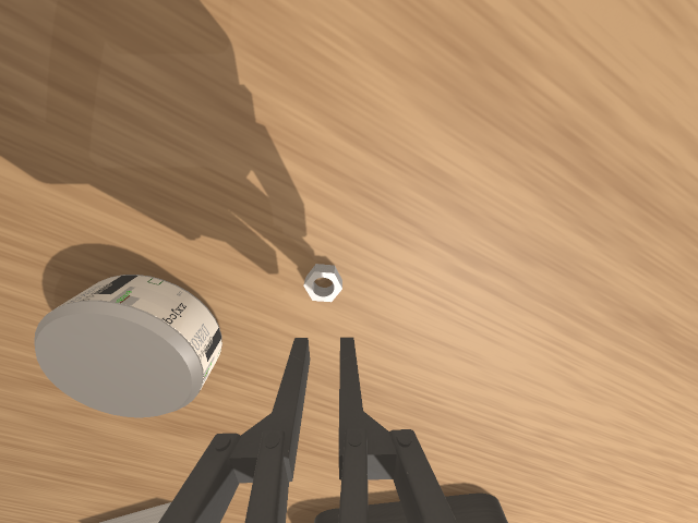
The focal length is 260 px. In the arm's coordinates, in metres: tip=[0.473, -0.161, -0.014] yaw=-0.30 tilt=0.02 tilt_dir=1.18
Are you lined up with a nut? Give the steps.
Nut: at (320, 291)
Where the gripper would land: (329, 297)
Gap right in the picture ≈ -0.005 m
Gap up in the picture ≈ 0.008 m
Picture right, in the arm's axes = (cos(yaw), sin(yaw)) = (cos(-0.30), sin(-0.30)) = (0.955, -0.296)
Picture up, in the arm's axes = (-sin(yaw), cos(yaw)) = (0.296, 0.955)
Move = gap right * picture right + gap up * picture up = -0.005 * (0.955, -0.296) + 0.008 * (0.296, 0.955) = (-0.002, 0.009) m
New position = tip + move = (0.473, -0.161) + (-0.002, 0.009) = (0.471, -0.152) m
Length of the move = sqrt((-0.002)^2 + 0.009^2) = 0.009 m
Lined up (within 0.02 m)? 0.009 < 0.02, so yes
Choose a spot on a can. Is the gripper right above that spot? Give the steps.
Can: at (130, 347)
Where the gripper would land: (329, 297)
Gap right in the picture ≈ -0.099 m
Gap up in the picture ≈ -0.004 m
Picture right, in the arm's axes = (cos(yaw), sin(yaw)) = (cos(-0.30), sin(-0.30)) = (0.955, -0.296)
Picture up, in the arm's axes = (-sin(yaw), cos(yaw)) = (0.296, 0.955)
Move = gap right * picture right + gap up * picture up = -0.099 * (0.955, -0.296) + (-0.004) * (0.296, 0.955) = (-0.096, 0.025) m
New position = tip + move = (0.473, -0.161) + (-0.096, 0.025) = (0.377, -0.136) m
Length of the move = sqrt((-0.096)^2 + 0.025^2) = 0.099 m
Lined up (within 0.02 m)? 0.099 >= 0.02, so no
